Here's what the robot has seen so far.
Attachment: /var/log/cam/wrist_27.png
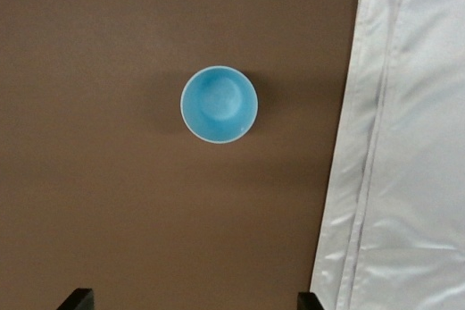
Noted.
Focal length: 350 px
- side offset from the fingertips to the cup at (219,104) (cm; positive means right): +1.1
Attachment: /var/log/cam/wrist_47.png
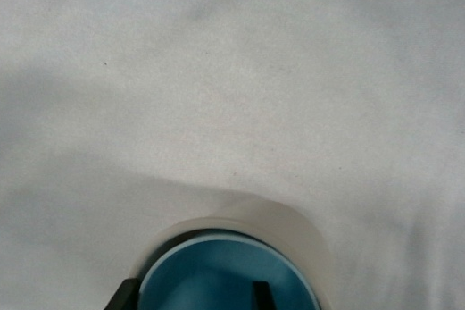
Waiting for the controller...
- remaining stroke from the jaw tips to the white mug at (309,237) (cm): 5.5
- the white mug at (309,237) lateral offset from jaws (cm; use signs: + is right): +6.8
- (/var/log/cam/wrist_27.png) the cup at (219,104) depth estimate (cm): 41.0
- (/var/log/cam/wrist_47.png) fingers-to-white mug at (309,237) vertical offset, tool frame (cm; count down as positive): -2.0
